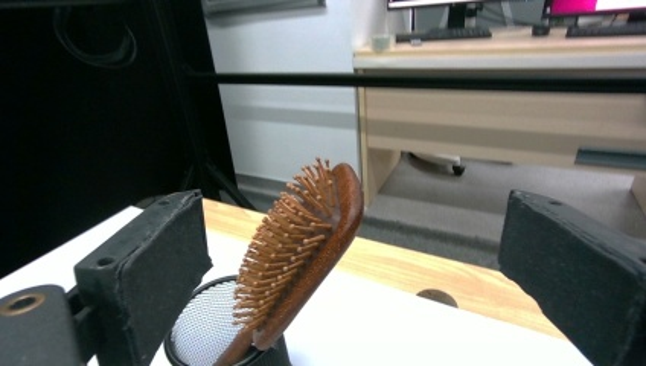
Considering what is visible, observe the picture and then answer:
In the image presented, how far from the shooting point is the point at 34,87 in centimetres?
109.2

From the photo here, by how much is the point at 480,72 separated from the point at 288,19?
76.1cm

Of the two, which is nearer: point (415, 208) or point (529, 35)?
point (529, 35)

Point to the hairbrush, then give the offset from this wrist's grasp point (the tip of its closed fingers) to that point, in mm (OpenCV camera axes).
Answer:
[305, 229], offset (-18, 17, 71)

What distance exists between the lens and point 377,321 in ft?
1.16

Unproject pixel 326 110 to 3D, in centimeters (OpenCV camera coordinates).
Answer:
(2.4, -32.3, 146.1)

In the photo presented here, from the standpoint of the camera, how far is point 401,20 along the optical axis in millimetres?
1765

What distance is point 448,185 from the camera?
176.3 centimetres

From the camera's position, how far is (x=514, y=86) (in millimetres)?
848

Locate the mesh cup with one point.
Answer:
(200, 327)

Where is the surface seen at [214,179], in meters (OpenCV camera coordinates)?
(-0.527, -0.022, 1.625)

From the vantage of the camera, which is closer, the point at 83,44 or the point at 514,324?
the point at 514,324

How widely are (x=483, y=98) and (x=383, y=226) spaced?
673 millimetres

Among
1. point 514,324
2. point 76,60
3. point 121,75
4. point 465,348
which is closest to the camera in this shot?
point 465,348

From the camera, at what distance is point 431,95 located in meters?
1.26

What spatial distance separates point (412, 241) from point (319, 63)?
2.765 ft

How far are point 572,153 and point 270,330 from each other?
1.31 meters

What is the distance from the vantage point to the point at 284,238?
19.4 centimetres

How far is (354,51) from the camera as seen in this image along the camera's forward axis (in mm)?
1285
